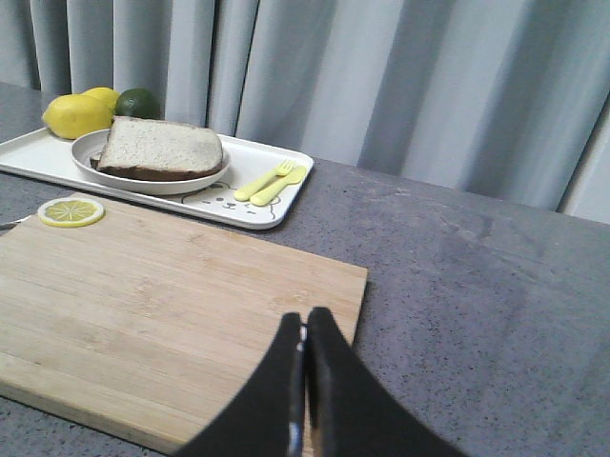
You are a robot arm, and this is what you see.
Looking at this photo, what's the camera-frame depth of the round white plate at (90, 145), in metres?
0.632 m, roughly.
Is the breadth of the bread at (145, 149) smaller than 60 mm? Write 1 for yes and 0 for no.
0
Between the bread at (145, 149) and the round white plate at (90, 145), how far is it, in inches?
Looks like 4.5 in.
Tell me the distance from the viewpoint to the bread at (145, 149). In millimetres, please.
Roughly 568 mm from the viewpoint.
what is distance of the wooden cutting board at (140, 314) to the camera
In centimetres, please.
Estimated at 35.9 cm.
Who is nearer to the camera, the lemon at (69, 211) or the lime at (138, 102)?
The lemon is in front.
